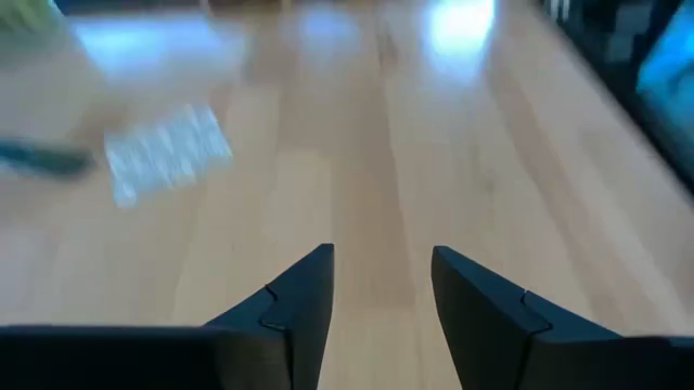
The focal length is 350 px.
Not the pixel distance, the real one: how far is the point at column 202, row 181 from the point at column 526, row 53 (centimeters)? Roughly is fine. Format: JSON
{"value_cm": 33}
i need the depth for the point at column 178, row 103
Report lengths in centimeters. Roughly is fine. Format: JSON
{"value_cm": 33}
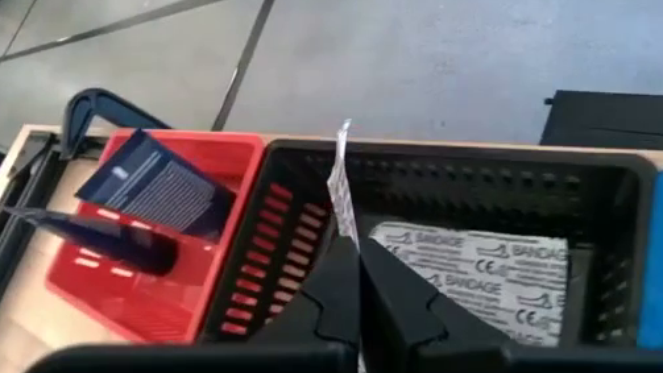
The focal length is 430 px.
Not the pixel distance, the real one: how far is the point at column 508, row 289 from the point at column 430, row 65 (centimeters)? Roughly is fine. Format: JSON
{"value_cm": 121}
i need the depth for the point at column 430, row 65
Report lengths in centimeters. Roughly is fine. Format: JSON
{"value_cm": 129}
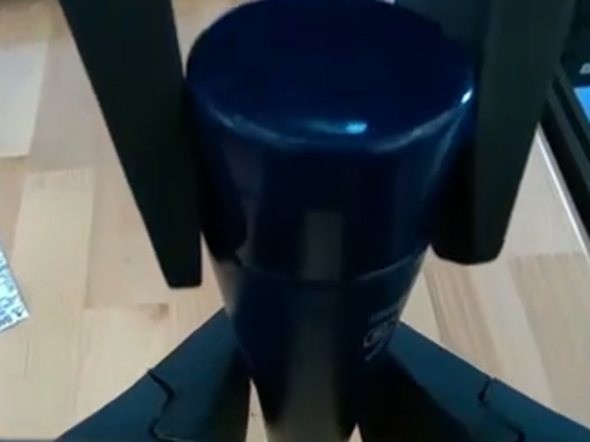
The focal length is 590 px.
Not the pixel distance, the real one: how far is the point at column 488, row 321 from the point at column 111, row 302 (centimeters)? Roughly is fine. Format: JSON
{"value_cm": 20}
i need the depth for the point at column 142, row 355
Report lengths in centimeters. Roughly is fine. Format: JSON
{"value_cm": 30}
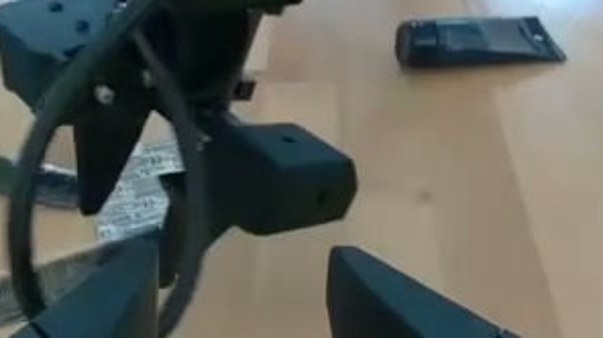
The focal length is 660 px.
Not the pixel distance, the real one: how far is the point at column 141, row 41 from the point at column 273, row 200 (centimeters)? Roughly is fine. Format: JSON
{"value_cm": 7}
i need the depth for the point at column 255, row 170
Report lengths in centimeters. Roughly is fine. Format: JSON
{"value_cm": 23}
